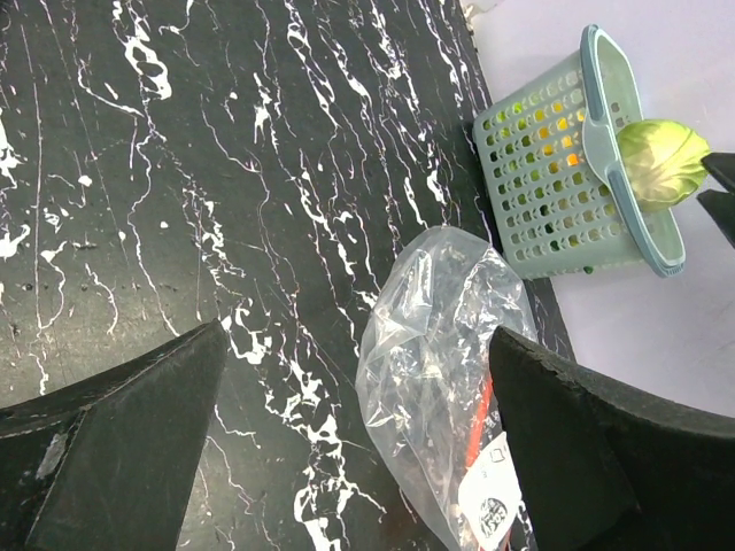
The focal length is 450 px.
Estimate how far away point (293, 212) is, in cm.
35.9
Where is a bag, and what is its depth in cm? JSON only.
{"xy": [430, 352], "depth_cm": 32.0}
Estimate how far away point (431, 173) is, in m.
0.516
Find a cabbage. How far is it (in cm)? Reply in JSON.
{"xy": [662, 152], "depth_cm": 45.2}
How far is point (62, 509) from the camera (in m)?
0.070
